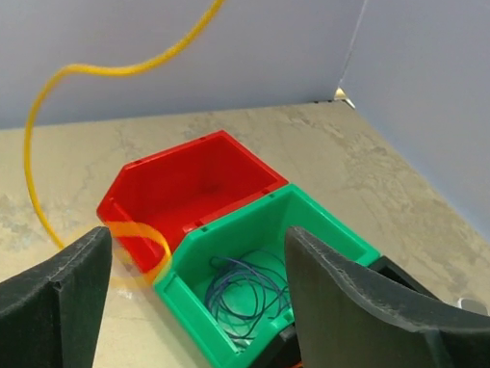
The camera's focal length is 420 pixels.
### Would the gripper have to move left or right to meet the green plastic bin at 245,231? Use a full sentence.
In this image, the green plastic bin at 245,231 sits on the gripper's right.

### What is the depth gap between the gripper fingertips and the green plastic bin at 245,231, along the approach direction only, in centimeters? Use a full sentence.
Moving straight along its axis, the tool tip reaches the level of the green plastic bin at 245,231 after 15.8cm.

